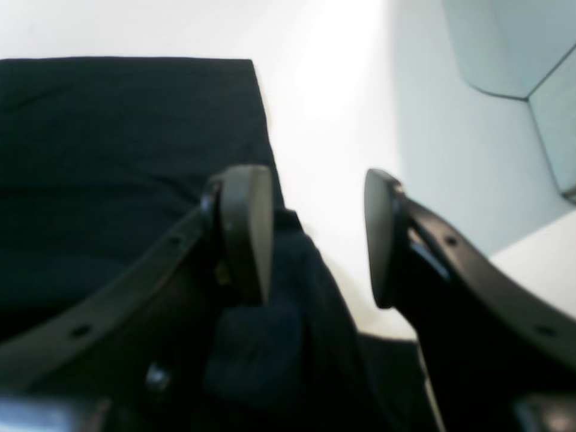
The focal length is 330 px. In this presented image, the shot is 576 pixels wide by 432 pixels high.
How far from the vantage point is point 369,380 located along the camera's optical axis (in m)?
0.158

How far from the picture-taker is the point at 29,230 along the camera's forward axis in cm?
18.5

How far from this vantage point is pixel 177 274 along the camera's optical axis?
75 mm

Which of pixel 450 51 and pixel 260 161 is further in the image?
pixel 450 51

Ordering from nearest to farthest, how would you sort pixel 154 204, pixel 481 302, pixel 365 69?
1. pixel 481 302
2. pixel 154 204
3. pixel 365 69

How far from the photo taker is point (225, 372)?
16.1cm

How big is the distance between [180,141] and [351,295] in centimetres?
14.6

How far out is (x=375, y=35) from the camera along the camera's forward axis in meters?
0.298

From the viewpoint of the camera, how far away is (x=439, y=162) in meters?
0.238

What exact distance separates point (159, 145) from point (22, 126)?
0.267ft

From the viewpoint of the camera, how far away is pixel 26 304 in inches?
6.57

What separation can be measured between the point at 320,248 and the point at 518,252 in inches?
5.39

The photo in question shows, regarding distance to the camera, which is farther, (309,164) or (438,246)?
(309,164)

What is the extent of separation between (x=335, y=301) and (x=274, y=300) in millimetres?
33

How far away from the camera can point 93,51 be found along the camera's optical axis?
9.86 inches

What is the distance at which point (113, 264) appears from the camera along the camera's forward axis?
0.591 ft

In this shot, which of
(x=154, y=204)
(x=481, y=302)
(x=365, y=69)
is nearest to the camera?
(x=481, y=302)

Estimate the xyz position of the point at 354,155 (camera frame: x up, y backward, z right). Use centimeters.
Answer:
(4.3, -23.2, 4.8)

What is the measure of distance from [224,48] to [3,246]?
0.198m

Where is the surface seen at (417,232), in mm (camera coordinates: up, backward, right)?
(-4, -82, 33)

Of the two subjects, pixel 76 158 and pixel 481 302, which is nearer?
pixel 481 302

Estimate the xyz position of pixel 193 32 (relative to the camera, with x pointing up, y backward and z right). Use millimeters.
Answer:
(147, -271, -75)

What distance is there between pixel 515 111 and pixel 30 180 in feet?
1.192
